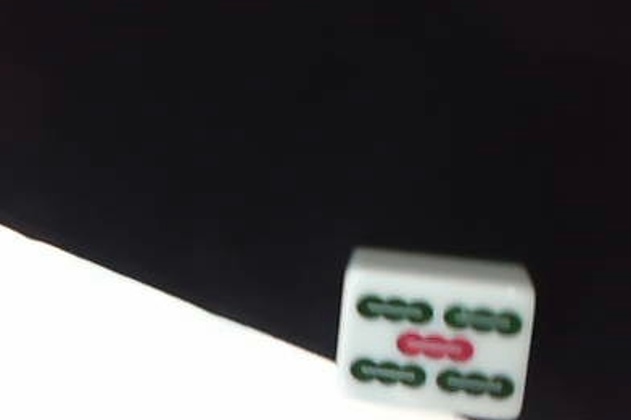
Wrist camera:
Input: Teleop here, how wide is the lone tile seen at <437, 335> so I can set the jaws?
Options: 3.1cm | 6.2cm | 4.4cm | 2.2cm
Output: 4.4cm
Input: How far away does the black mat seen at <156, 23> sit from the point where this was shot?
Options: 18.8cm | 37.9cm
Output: 18.8cm
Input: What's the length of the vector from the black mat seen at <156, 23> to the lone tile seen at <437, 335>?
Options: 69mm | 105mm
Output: 105mm
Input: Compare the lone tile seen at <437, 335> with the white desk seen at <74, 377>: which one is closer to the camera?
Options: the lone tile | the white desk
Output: the lone tile
